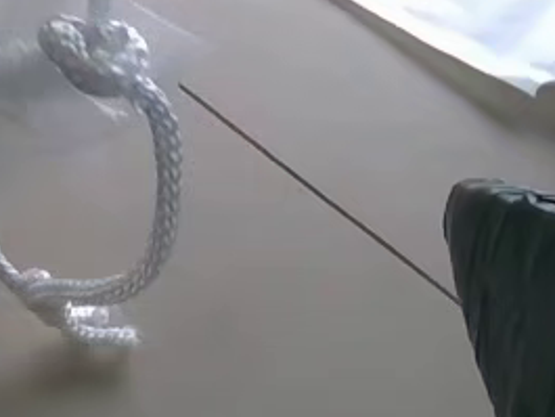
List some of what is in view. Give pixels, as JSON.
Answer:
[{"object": "knotted cord", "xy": [97, 76]}]

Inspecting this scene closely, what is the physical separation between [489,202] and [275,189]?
0.410 feet

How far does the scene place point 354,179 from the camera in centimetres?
23.8

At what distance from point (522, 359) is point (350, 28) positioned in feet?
0.75

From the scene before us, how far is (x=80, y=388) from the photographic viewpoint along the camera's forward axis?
6.02 inches

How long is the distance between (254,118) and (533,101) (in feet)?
0.38

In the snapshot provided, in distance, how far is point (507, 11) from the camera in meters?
0.33

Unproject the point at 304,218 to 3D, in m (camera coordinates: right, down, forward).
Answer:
(0.006, 0.003, 0.216)

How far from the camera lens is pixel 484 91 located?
0.30 m

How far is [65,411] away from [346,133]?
0.438 ft

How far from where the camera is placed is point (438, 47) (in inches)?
11.88

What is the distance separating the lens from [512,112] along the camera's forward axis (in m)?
0.30

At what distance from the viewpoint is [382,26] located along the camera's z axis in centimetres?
30.6

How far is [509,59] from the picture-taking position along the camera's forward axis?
1.013 ft

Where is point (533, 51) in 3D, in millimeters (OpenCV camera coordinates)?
(90, -57, 313)
